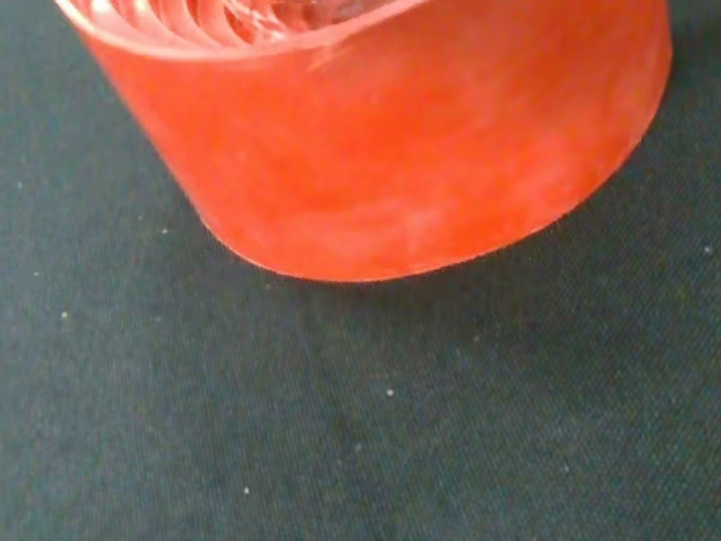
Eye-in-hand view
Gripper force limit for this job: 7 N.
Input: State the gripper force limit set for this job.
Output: The gripper force limit is 7 N.
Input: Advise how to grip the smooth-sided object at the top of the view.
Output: Grip its curved sides gently and evenly, since the smooth surface may slip and the walls may flex.
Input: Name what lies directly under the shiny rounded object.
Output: A dark, woven-looking surface.
Input: Depth of point column 268, row 410 from the viewer? Reply in plain English.
Output: I'd estimate 15.8 cm.
Input: Find the difference in distance from the camera, point column 351, row 335 versus the spot at column 397, row 127. Reply in plain English.
Output: About 2.2 cm further away.
Input: Which of the black cloth at column 297, row 517 and point column 38, row 83 is the camera farther from? Reply in plain English.
Output: Point column 38, row 83 is more distant.
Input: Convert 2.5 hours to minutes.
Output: 150 minutes
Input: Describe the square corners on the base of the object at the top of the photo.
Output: The base of that object has no square corners; its visible edge is rounded.
Input: What's the distance from my viewpoint to point column 59, row 519? Reply in plain English.
Output: Point column 59, row 519 sits about 15.7 cm away.
